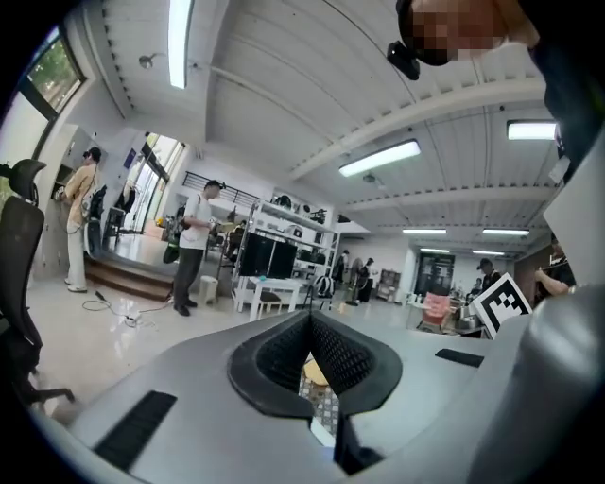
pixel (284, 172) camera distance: 3.00 m
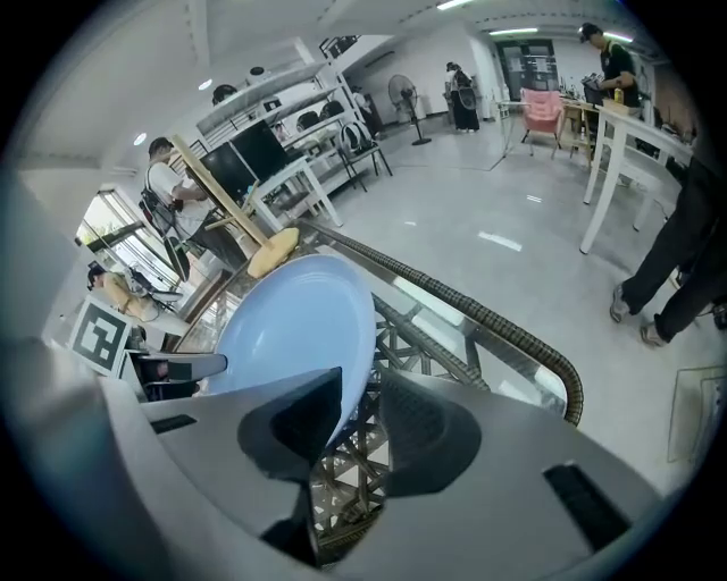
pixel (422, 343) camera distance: 0.15 m
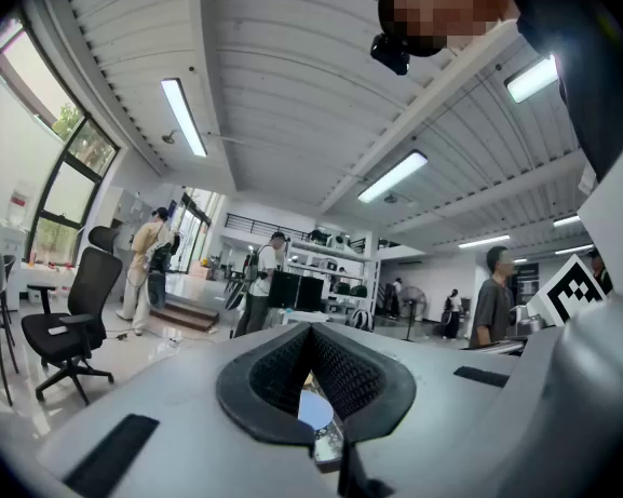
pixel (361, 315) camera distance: 2.55 m
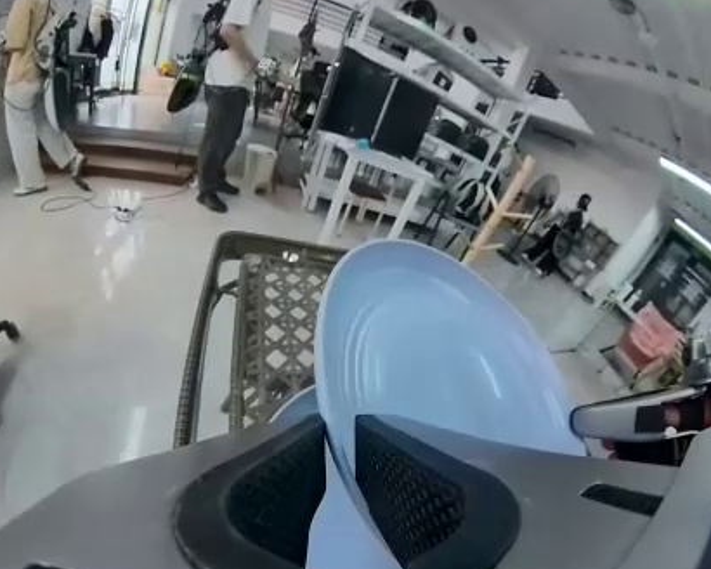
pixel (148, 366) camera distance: 0.77 m
